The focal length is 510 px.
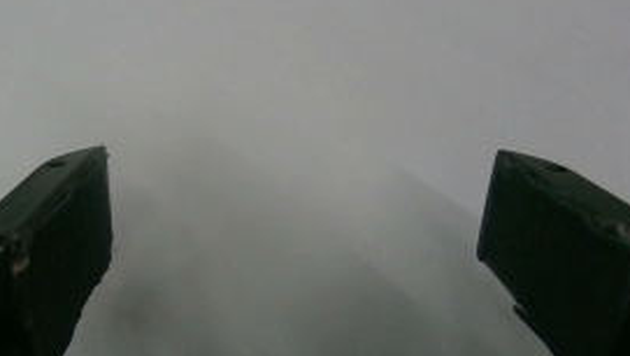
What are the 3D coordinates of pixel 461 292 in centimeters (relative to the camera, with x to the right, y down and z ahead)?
(3.8, 3.0, 14.2)

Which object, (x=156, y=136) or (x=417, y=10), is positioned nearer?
(x=156, y=136)

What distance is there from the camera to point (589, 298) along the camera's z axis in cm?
8.2

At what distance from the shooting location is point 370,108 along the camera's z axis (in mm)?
166

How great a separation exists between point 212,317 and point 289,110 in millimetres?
68

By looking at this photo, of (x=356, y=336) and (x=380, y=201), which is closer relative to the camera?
(x=356, y=336)

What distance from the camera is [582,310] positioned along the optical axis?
83 millimetres

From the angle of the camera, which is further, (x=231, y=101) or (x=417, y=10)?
(x=417, y=10)

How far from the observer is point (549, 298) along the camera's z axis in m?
0.089

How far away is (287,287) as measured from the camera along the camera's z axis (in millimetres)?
131

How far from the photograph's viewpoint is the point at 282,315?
12.7cm

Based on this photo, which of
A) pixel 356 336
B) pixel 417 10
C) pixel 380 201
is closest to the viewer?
pixel 356 336

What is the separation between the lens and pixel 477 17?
0.201 meters

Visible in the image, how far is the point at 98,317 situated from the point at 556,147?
14.8 centimetres

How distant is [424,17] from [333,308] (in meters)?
0.118

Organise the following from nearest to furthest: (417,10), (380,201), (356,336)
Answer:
(356,336) < (380,201) < (417,10)

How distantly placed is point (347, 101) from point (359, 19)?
0.039 m

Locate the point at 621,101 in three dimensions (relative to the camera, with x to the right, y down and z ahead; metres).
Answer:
(0.107, -0.028, 0.193)

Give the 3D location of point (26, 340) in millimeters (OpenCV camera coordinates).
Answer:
(-38, 22, 63)

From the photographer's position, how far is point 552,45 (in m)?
0.201

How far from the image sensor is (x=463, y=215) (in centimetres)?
15.4

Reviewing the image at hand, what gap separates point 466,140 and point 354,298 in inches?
2.62

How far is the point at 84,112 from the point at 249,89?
51 millimetres
